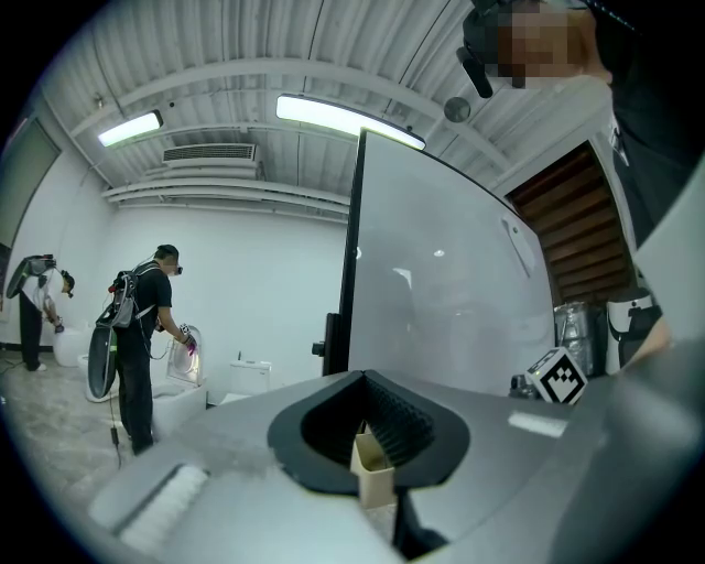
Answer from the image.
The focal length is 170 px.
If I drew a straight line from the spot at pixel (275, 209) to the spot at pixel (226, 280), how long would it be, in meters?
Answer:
1.130 meters
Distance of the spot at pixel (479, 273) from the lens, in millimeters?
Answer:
399 millimeters
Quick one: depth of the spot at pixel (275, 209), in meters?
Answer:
2.028 meters
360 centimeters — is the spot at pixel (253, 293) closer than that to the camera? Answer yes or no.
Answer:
Yes
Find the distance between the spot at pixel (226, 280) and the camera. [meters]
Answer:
1.757 meters
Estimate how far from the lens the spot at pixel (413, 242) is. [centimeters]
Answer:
34.6 centimeters
